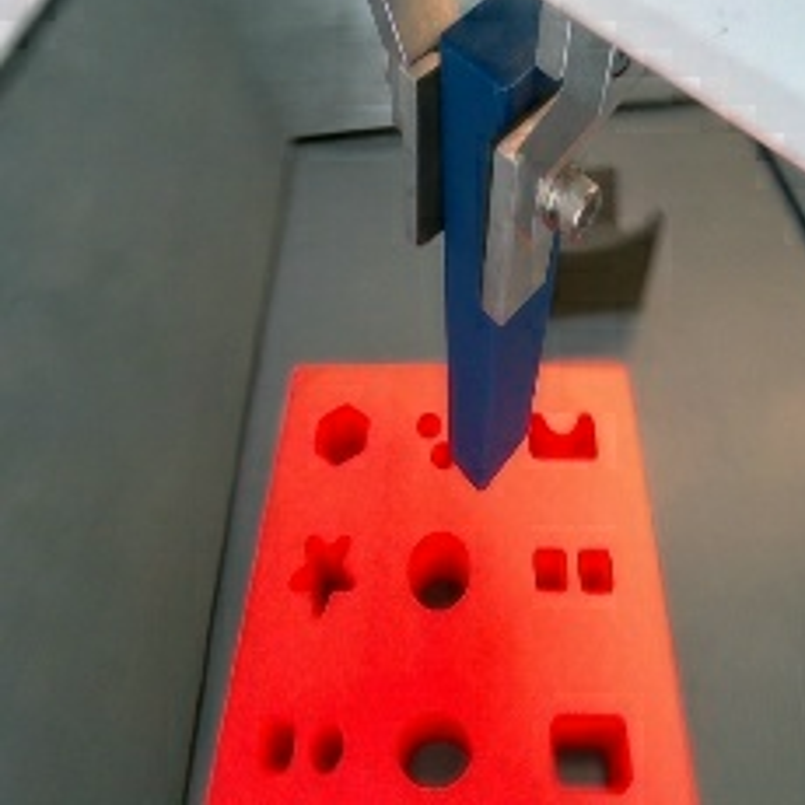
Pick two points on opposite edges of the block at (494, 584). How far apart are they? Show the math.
Physical size ≈ 22.7 cm
Edges: (253, 584), (659, 584)
Size in pixels = 659 - 253 = 406 px
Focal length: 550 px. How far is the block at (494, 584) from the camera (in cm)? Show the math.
Distance from the camera = focal length × physical size / size in pixels = 550 × 22.7 / 406 = 30.8 cm
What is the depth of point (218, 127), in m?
0.519
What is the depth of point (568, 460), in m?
0.339
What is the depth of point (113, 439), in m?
0.342
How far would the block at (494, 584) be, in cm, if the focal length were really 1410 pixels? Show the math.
Distance from the camera = focal length × physical size / size in pixels = 1410 × 22.7 / 406 = 78.8 cm
